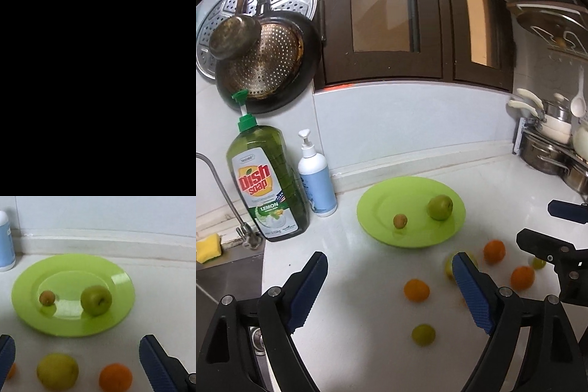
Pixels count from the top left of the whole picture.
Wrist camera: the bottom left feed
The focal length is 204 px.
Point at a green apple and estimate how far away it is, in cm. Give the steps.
Position in the image: (96, 300)
Edge pixels: (81, 306), (111, 294)
Apparent span = √((111 - 81)² + (306 - 294)²) = 32 px
Actual span ≈ 5.0 cm
Depth = focal length × actual span / apparent span = 204 × 5.0 / 32 = 31.9 cm
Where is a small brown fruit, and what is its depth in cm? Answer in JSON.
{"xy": [47, 299], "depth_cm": 34.0}
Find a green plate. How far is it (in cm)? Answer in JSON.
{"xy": [117, 281], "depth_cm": 38.6}
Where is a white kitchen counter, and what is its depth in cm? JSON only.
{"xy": [190, 318], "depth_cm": 32.5}
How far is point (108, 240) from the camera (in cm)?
46.2
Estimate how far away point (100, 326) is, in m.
0.302
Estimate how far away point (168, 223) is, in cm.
43.2
